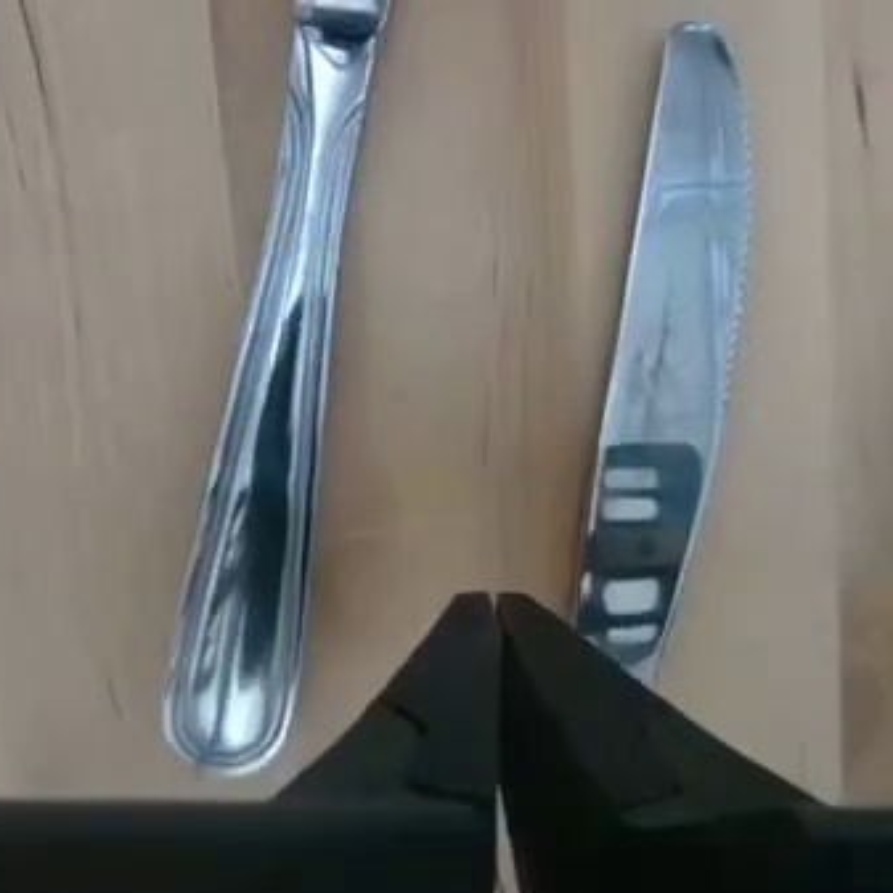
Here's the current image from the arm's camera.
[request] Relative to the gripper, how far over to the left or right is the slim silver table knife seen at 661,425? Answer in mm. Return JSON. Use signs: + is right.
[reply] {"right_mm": 25}
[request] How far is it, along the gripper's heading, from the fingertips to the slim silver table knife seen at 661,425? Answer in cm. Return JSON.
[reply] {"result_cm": 3}
